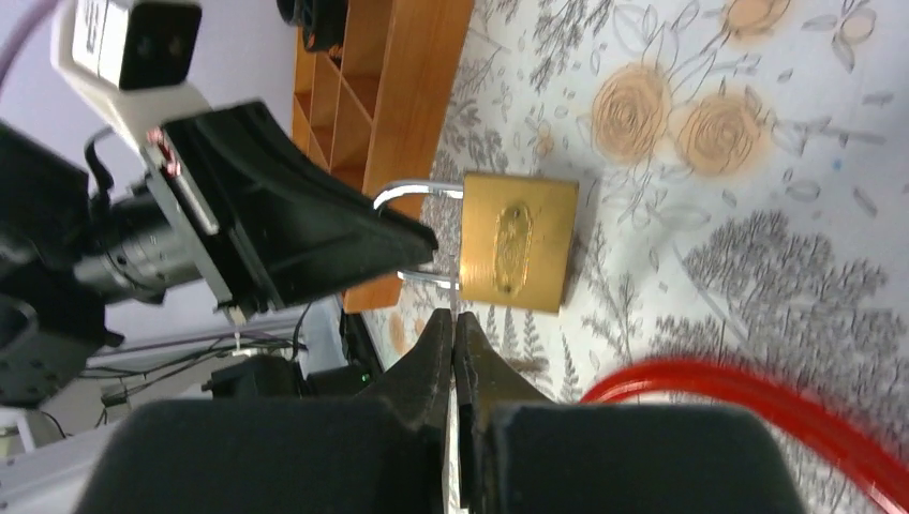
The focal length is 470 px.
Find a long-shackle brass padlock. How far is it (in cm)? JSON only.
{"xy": [519, 208], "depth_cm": 20.5}
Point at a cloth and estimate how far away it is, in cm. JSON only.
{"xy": [714, 107], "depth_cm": 15.7}
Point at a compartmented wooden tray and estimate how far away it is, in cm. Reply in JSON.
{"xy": [352, 129], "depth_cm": 38.3}
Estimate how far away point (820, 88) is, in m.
0.130
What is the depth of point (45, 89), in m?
0.447
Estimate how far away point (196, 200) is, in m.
0.206
